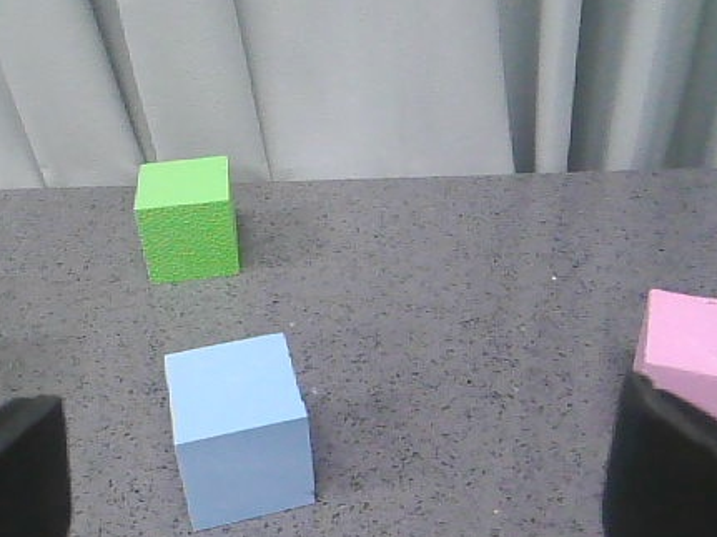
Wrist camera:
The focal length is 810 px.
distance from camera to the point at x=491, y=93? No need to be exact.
The camera is 622 mm from the point at x=491, y=93.
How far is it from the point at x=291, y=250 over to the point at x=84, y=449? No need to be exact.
206 mm
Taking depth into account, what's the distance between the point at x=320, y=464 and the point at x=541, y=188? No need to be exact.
It's about 313 mm.
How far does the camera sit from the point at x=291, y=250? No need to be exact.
It's 577 mm away.
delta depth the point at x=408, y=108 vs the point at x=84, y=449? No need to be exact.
About 197 mm.
